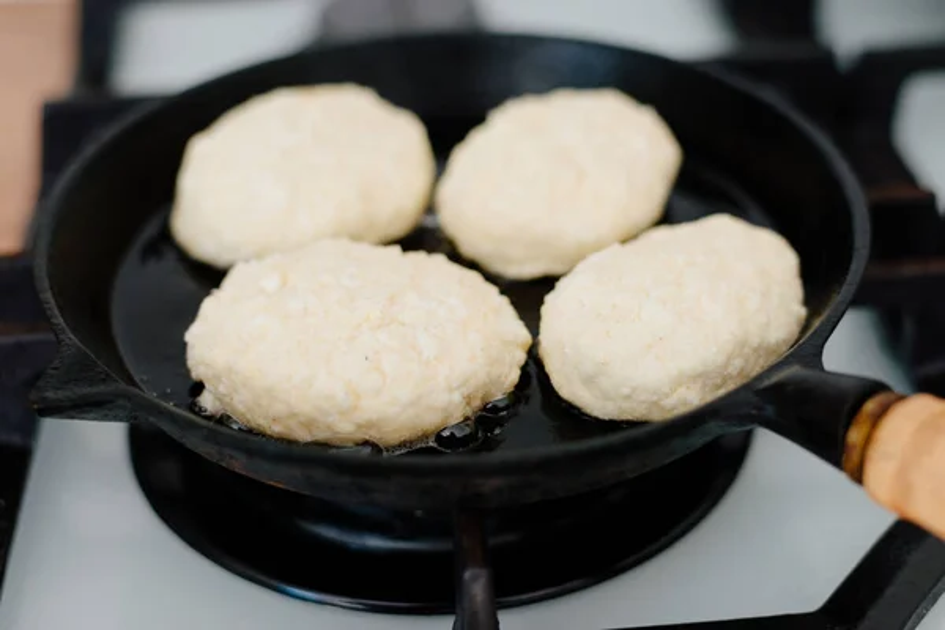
What would a ruler say the round dough patty at column 355, row 344 is, lengthwise?
about 9.4 centimetres
Report the point-to-point distance between the stove burner at column 422, row 539 and the round dough patty at column 355, row 344.
about 5.7 centimetres
